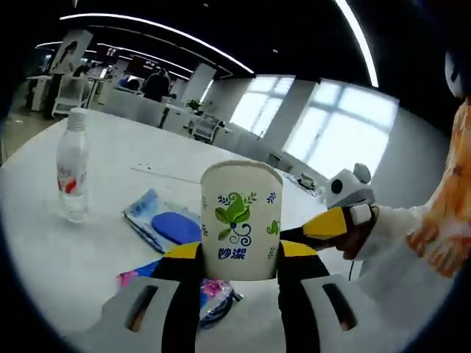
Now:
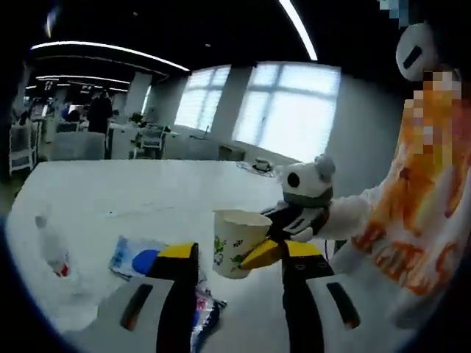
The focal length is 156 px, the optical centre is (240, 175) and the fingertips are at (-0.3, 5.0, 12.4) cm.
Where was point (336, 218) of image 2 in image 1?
[383, 223]
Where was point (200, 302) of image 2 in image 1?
[216, 286]
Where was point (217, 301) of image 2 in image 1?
[234, 292]
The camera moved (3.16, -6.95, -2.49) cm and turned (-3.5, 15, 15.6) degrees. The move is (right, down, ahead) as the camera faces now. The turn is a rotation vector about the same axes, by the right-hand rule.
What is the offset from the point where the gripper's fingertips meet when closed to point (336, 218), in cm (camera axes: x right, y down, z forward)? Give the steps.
Same point in image 1: (383, 223)
Lens distortion: too large to triangulate
Estimated depth ≈ 21.1 cm
Right of the camera ≈ 15.6 cm
Down from the camera ≈ 6.9 cm
Offset = (right, down, depth) − fingertips = (15.6, 6.9, 21.1) − (-0.3, 5.0, 12.4) = (15.9, 1.9, 8.7) cm
Between the fingers? no
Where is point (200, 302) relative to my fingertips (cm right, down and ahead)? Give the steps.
Same point in image 1: (216, 286)
Lens distortion: too large to triangulate
Estimated depth ≈ 19.3 cm
Right of the camera ≈ -6.8 cm
Down from the camera ≈ 21.7 cm
Offset = (right, down, depth) − fingertips = (-6.8, 21.7, 19.3) − (-0.3, 5.0, 12.4) = (-6.5, 16.7, 6.9) cm
Between the fingers? no
